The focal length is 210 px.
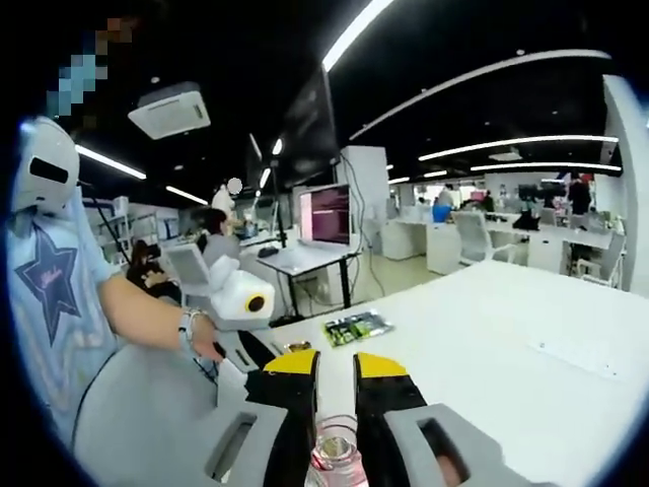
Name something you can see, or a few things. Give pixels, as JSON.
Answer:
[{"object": "clear bottle", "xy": [335, 462]}]

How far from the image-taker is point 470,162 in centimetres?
448.1

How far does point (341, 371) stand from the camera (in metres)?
0.358

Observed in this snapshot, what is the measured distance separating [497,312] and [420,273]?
267.3 centimetres

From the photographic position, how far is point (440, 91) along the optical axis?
2.155m

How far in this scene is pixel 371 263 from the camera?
378.8cm

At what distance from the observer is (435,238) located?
2749 millimetres

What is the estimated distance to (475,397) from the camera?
0.230 meters

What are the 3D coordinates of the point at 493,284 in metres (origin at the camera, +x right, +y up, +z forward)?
(0.562, -0.109, 0.626)

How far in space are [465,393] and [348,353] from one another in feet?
0.814

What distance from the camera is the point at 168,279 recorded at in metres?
1.552

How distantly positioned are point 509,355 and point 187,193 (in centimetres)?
586.4

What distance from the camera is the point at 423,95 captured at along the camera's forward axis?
226.5 cm

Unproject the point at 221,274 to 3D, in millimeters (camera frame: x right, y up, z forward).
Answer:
(-134, -23, 220)

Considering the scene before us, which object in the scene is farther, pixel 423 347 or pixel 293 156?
pixel 293 156

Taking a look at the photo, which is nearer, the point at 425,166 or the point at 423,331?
the point at 423,331

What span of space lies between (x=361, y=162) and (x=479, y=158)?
320.0 centimetres

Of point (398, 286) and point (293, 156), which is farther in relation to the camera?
point (398, 286)
